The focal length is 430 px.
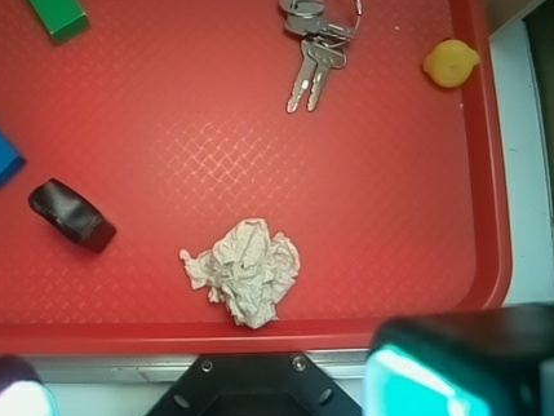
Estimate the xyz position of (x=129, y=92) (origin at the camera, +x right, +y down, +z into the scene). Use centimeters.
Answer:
(-10.1, -8.1, 29.0)

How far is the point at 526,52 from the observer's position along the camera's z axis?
1.120ft

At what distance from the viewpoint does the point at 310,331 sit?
0.906ft

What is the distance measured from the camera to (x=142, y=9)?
300 mm

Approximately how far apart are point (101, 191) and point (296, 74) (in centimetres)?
15.9

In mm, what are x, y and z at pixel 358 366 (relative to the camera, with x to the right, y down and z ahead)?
(56, 106, 290)

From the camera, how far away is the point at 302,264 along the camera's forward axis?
28.9 cm

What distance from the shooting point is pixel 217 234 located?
283mm

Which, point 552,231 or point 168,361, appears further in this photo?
point 552,231

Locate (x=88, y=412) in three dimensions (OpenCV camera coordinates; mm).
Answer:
(-125, 138, 262)

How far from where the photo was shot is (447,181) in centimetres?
31.3

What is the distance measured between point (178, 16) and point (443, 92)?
0.198 m

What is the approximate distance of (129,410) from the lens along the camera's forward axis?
0.873ft

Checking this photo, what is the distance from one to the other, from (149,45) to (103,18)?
4.0cm

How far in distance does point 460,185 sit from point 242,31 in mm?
188

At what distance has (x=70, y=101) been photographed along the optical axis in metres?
0.283

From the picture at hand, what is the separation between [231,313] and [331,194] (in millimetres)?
106

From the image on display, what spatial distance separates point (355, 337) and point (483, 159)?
0.153 m

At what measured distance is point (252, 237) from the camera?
0.256 meters
